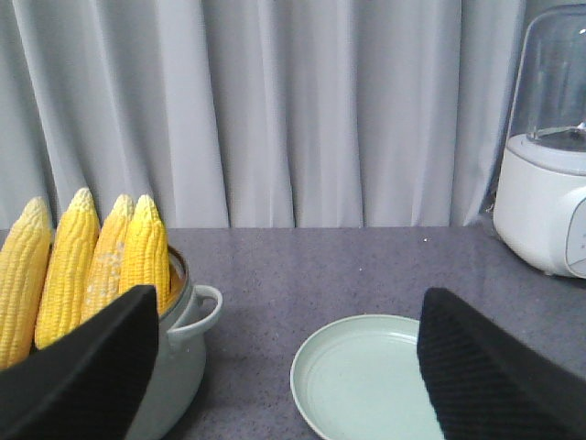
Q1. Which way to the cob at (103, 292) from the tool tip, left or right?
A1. Confirmed: left.

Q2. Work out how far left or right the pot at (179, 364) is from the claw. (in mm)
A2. Should be 104 mm to the left.

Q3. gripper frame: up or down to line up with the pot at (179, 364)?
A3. For pointing at the pot at (179, 364), the required vertical shift in the gripper's frame is down.

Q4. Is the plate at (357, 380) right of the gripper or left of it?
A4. Right, that's it.

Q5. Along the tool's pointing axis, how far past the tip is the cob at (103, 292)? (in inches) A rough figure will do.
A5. 12 in in the pointing direction.

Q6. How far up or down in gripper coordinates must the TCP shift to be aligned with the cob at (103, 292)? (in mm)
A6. In the gripper's own frame, the vertical correction needed to align with the cob at (103, 292) is 177 mm down.

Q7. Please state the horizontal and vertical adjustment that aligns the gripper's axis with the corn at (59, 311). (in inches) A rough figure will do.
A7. To line the gripper up with the corn at (59, 311) in its own frame, it should move 9 in to the left and 8 in down.

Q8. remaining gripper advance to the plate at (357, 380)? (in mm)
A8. Looks like 290 mm.

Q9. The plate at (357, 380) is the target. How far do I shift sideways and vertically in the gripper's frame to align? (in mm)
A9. Move the gripper 72 mm to the right and 283 mm down.

